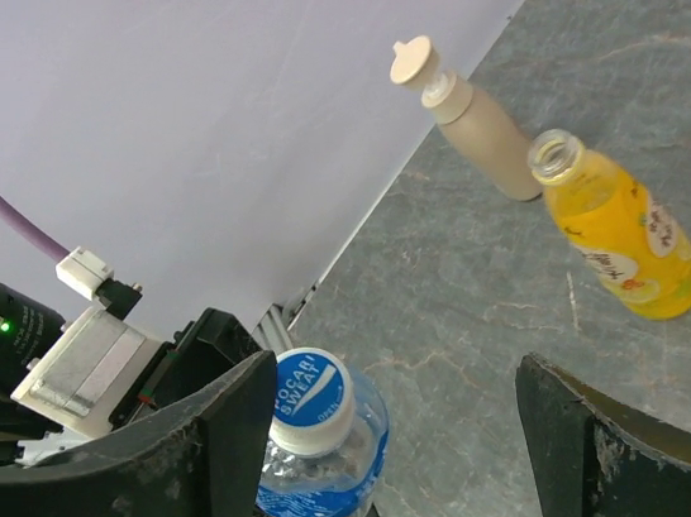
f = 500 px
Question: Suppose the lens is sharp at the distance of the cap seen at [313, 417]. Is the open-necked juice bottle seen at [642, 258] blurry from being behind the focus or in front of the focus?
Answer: behind the focus

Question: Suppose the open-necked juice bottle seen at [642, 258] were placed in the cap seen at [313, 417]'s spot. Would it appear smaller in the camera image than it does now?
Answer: no

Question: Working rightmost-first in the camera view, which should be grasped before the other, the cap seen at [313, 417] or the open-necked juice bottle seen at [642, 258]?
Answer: the open-necked juice bottle

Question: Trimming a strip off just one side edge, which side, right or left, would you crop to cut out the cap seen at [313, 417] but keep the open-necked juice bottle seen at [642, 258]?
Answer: left

